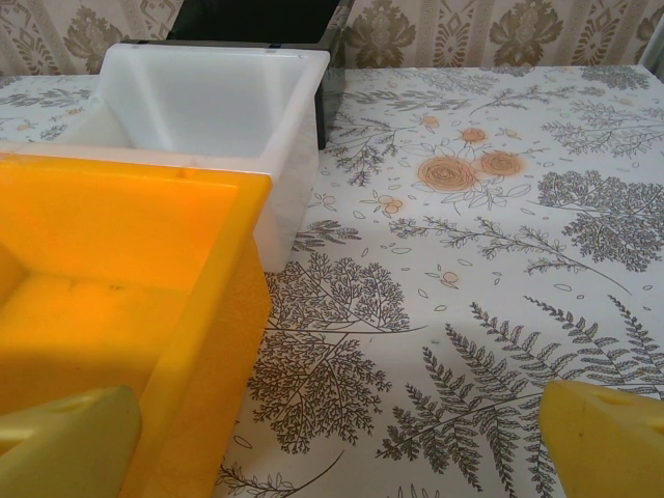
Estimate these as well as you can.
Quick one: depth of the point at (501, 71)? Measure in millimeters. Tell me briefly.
389 mm.
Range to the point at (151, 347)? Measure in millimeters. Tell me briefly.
195 mm or so.
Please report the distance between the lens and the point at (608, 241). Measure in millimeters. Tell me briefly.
235 mm from the camera.
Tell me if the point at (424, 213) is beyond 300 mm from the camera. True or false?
False
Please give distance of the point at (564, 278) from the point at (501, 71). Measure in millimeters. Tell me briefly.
roughly 257 mm
